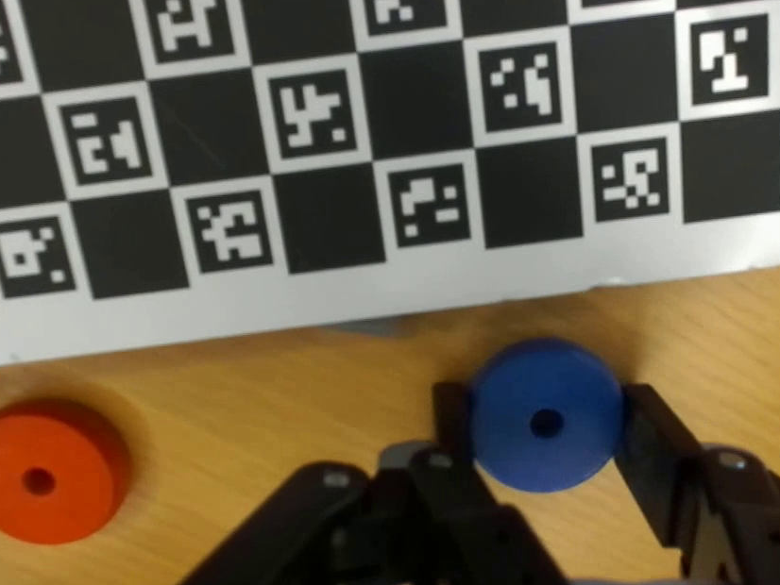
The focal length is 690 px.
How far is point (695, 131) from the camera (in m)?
0.14
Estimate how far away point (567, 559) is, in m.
0.19
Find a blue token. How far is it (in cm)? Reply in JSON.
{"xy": [547, 391], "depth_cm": 15.9}
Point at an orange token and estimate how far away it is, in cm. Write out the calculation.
Pixel: (39, 505)
Edge pixels: (46, 397), (46, 544)
Span in the image = 544 - 397 = 147 px
Real span ≈ 3.7 cm
Distance from the camera = focal length * real span / span in the image = 690 * 3.7 / 147 = 17.4 cm
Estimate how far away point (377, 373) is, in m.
0.17
